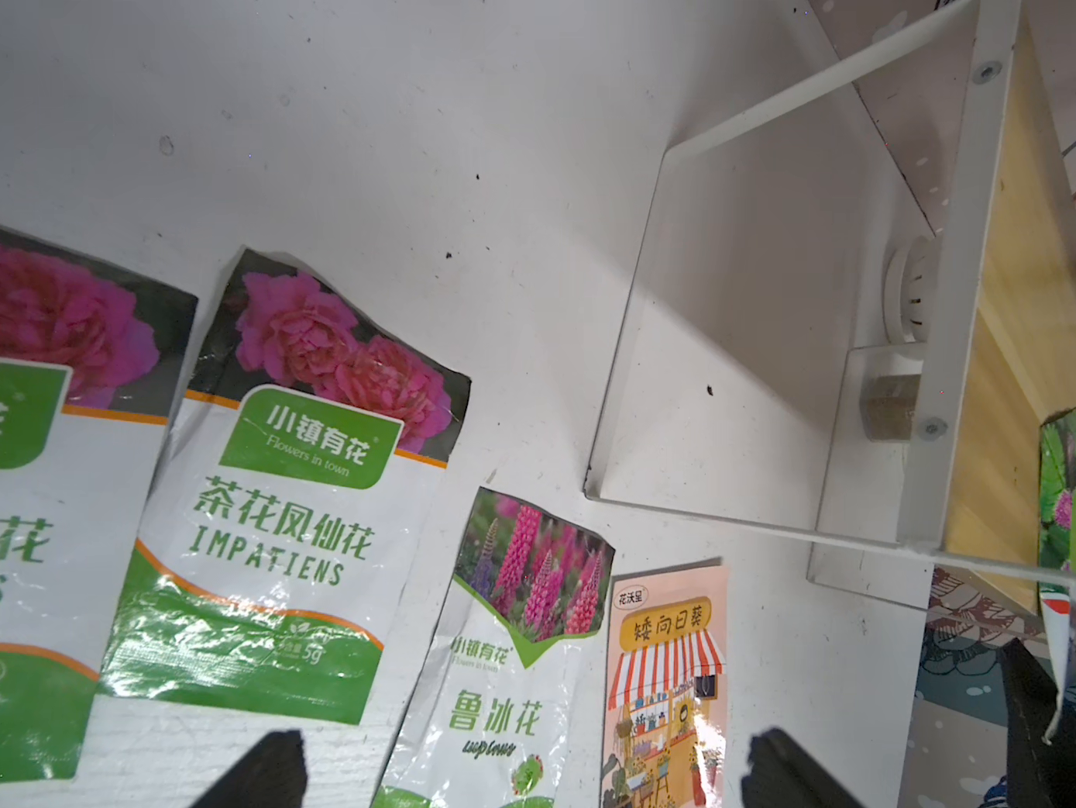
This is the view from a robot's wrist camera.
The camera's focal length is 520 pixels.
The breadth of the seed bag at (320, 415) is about 4 inches.
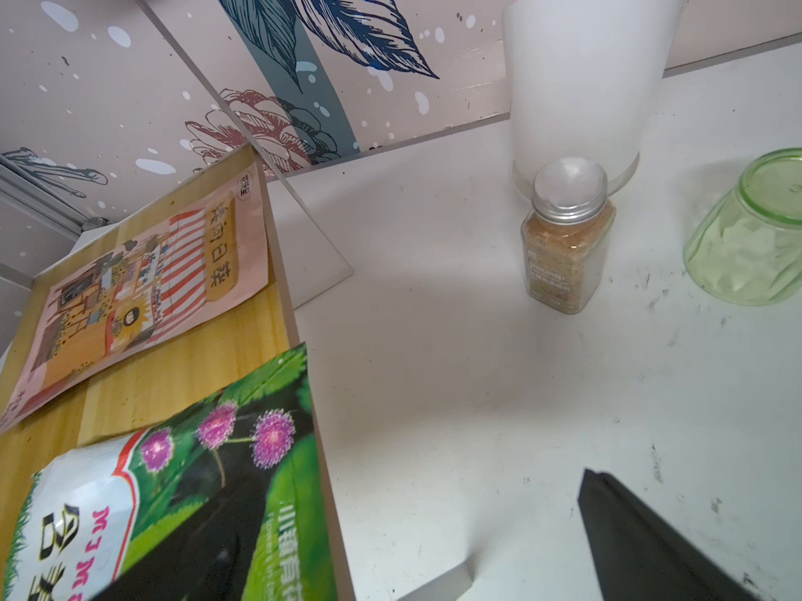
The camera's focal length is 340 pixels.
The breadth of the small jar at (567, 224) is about 2 inches.
